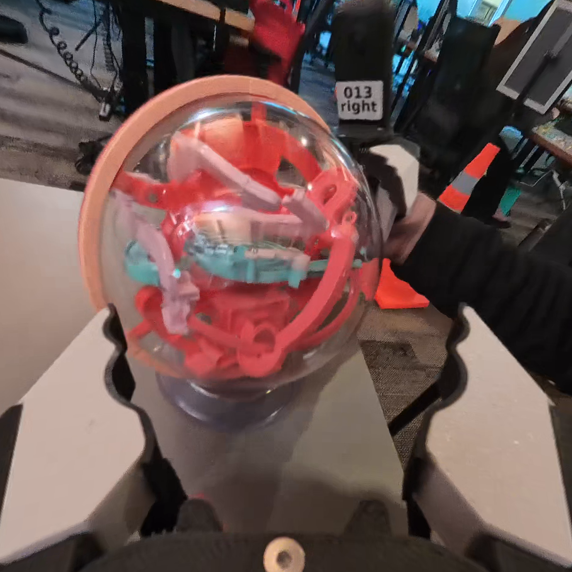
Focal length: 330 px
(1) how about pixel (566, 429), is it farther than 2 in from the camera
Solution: yep
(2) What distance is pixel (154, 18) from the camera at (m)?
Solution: 1.173 m
